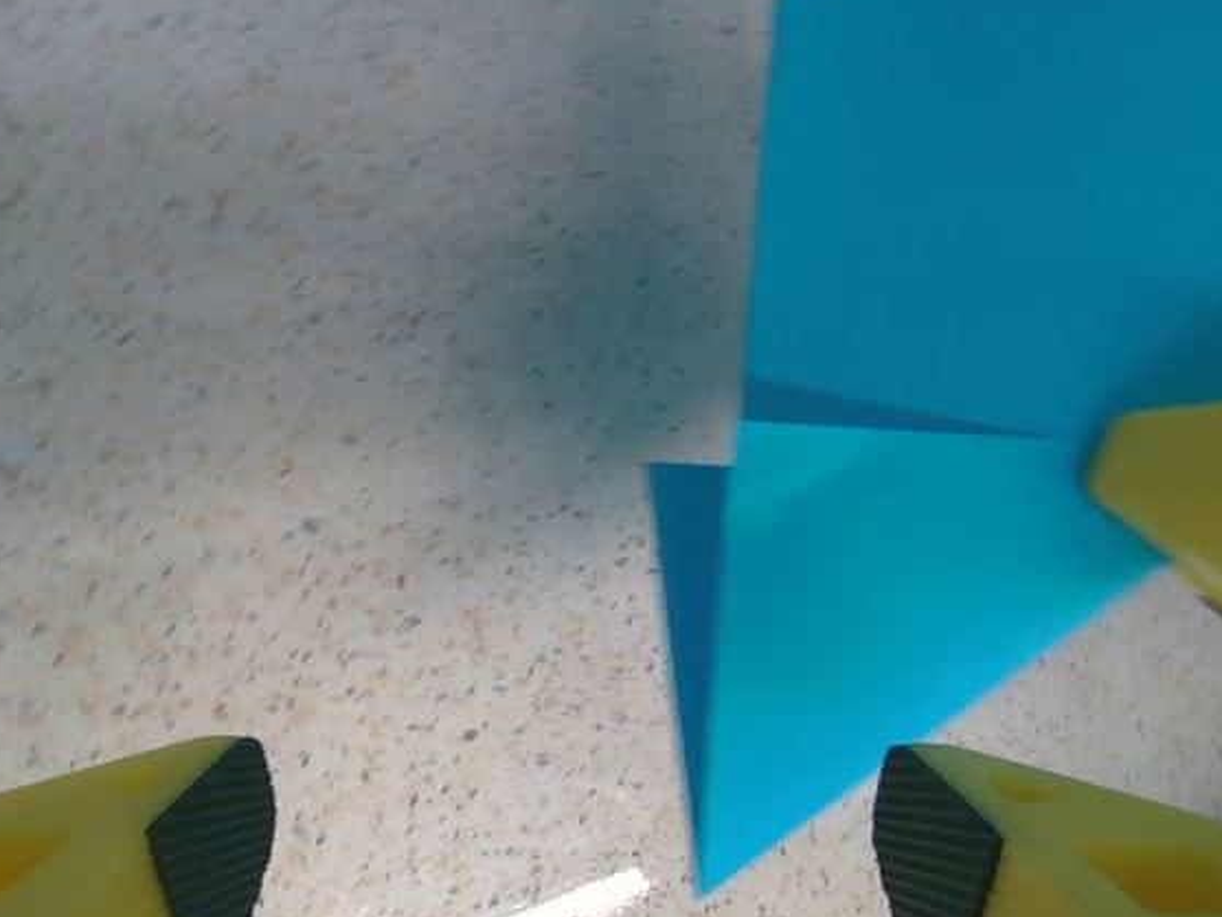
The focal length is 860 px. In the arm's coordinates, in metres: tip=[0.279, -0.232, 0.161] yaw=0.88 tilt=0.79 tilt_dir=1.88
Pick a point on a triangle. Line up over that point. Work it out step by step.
Triangle: at (900, 569)
Going straight down, the gripper lands at: (304, 681)
Offset right in the picture ≈ 0.080 m
Offset up in the picture ≈ 0.026 m
Picture right, in the arm's axes = (cos(yaw), sin(yaw)) = (cos(0.88), sin(0.88)) = (0.637, 0.771)
Picture up, in the arm's axes = (-sin(yaw), cos(yaw)) = (-0.771, 0.637)
Move = offset right × picture right + offset up × picture up = 0.080 × (0.637, 0.771) + 0.026 × (-0.771, 0.637) = (0.031, 0.078) m
Goal = tip + move = (0.279, -0.232) + (0.031, 0.078) = (0.310, -0.154) m
Length of the move = √(0.031² + 0.078²) = 0.084 m
Lined up before the move (within 0.02 m)? 0.084 ≥ 0.02, so no
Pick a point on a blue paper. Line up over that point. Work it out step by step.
Blue paper: at (1012, 196)
Going straight down, the gripper lands at: (304, 681)
Offset right in the picture ≈ 0.092 m
Offset up in the picture ≈ 0.091 m
Picture right, in the arm's axes = (cos(yaw), sin(yaw)) = (cos(0.88), sin(0.88)) = (0.637, 0.771)
Picture up, in the arm's axes = (-sin(yaw), cos(yaw)) = (-0.771, 0.637)
Move = offset right × picture right + offset up × picture up = 0.092 × (0.637, 0.771) + 0.091 × (-0.771, 0.637) = (-0.012, 0.129) m
Goal = tip + move = (0.279, -0.232) + (-0.012, 0.129) = (0.267, -0.103) m
Length of the move = √((-0.012)² + 0.129²) = 0.130 m
Lined up before the move (within 0.02 m)? 0.130 ≥ 0.02, so no
